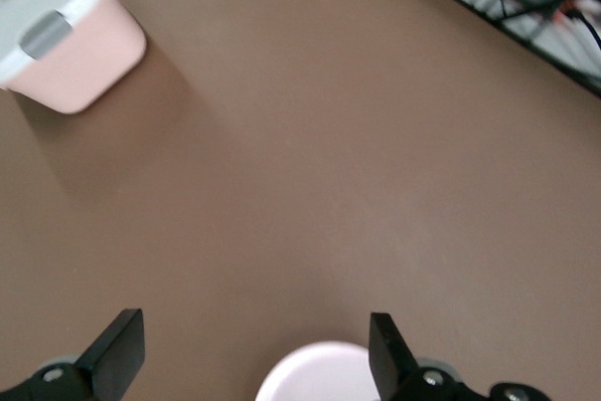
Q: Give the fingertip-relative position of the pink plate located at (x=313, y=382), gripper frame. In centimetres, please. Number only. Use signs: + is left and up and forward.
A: (-4.3, -18.4, 22.6)
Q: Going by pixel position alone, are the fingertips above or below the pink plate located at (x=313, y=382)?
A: above
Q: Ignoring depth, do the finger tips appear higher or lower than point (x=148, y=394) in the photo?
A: higher
